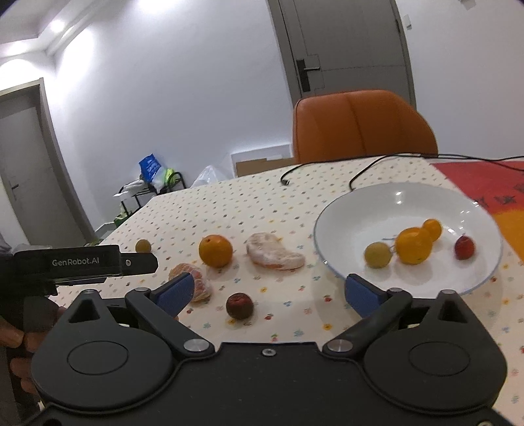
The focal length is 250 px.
Which way across the photo must the white plate seen at (373, 200) be dragged so that it reaches the dark red fruit seen at (240, 305)? Answer right or left.
Left

Which is it for the dark red fruit seen at (240, 305) to reach the small green-brown fruit seen at (143, 245): farther from the camera, or closer to it?
Farther

Is the dark red fruit seen at (240, 305) too wide for a 11 millimetres grip? Yes or no?
Yes

The white plate seen at (373, 200) stays where it is. Does the small green-brown fruit seen at (143, 245) need to be moved left or right to reach it?
Right

Is the dark red fruit seen at (240, 305) down or up from the white plate seen at (373, 200) as it appears in the image?
Down

